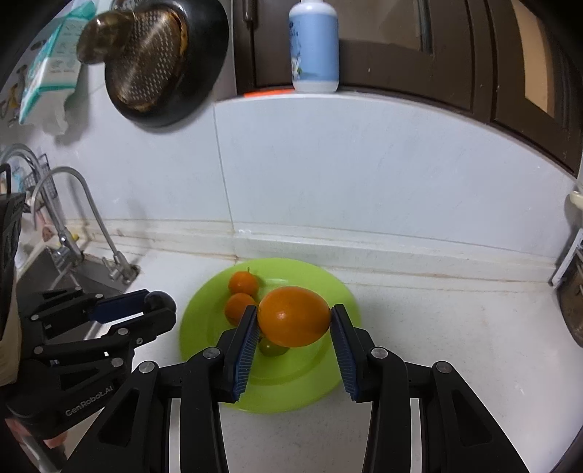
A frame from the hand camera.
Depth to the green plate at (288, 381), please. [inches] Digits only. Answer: 8.0
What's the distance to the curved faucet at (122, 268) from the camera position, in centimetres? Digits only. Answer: 33.0
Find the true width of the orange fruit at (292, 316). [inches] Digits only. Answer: 1.4
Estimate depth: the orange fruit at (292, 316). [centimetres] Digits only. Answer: 10.1
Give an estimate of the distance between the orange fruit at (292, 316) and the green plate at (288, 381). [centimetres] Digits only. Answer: 14.6
